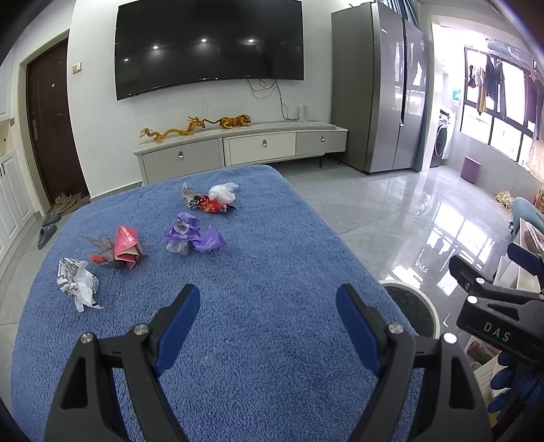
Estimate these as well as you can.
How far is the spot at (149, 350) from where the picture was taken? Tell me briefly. The spot at (149, 350) lies at roughly 5.9 cm from the camera.
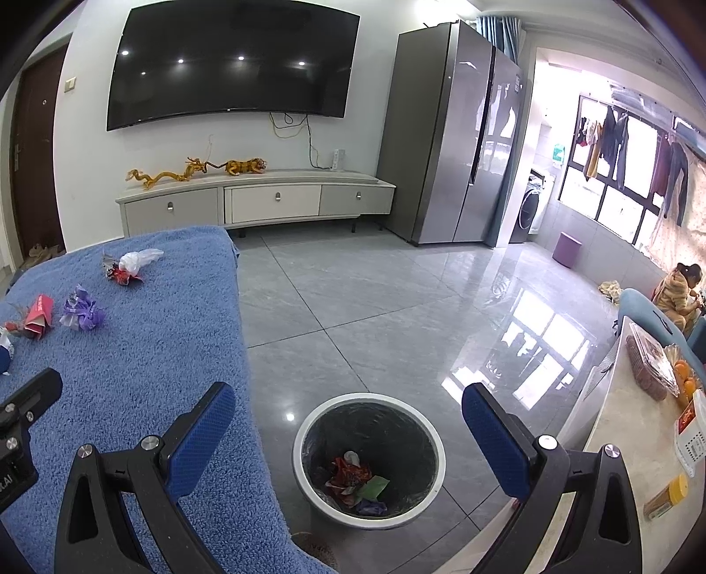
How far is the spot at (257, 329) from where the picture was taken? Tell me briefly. The spot at (257, 329) lies at roughly 96.6 cm from the camera.
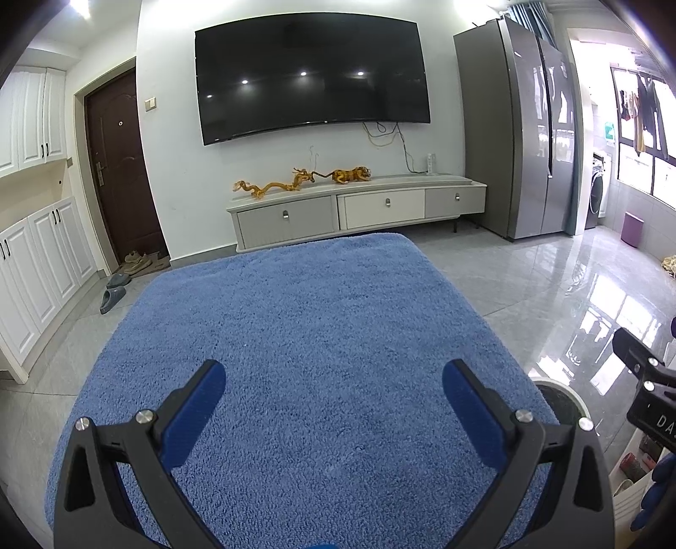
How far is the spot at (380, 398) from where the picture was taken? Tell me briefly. The spot at (380, 398) lies at roughly 22.4 cm from the camera.
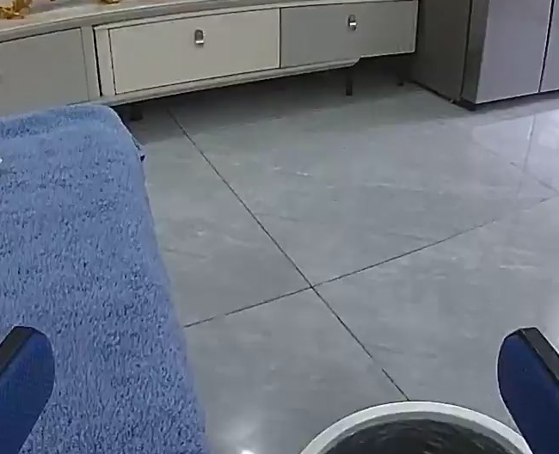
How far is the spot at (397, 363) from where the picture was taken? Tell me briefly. The spot at (397, 363) lies at roughly 86.8 cm from the camera.
